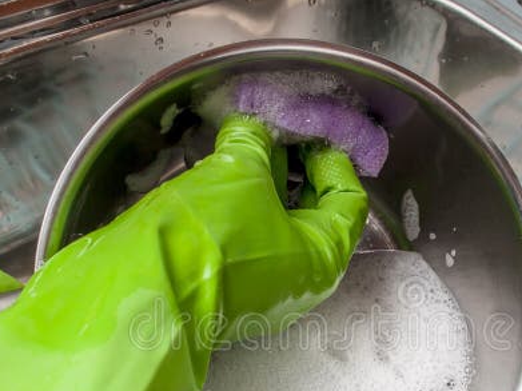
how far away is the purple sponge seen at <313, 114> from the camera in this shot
roughly 33.6 centimeters
